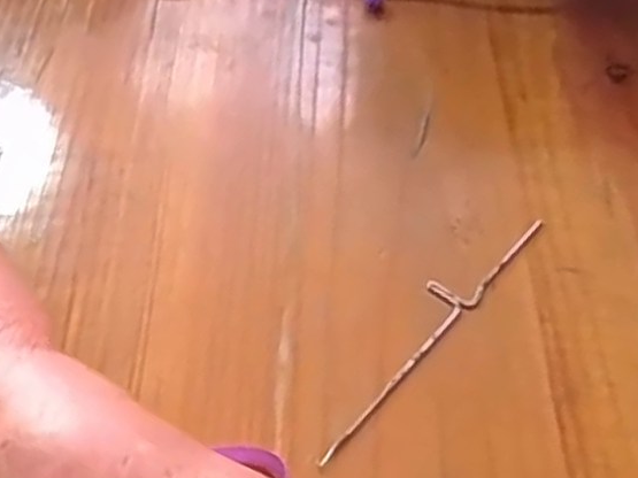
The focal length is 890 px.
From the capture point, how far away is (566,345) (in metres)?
0.286

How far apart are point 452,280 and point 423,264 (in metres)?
0.011

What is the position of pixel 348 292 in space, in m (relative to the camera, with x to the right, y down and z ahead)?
(0.010, 0.018, 0.295)

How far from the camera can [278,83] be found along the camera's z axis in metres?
0.366

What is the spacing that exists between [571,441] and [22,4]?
11.77 inches

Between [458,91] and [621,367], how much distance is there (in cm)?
13.8

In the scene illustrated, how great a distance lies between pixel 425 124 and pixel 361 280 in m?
0.087

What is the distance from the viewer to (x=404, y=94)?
36.5 cm

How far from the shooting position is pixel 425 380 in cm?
27.4

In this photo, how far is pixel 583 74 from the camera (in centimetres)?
38.2

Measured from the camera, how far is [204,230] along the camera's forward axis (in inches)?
12.24

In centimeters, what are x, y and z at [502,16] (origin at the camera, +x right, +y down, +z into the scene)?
(8.0, -9.7, 40.5)

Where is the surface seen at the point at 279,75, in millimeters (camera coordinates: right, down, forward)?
(-17, -66, 369)

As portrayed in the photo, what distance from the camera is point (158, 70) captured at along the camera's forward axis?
366 mm

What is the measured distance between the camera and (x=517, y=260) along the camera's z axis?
30.5 centimetres

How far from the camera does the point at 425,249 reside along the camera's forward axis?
30.9cm
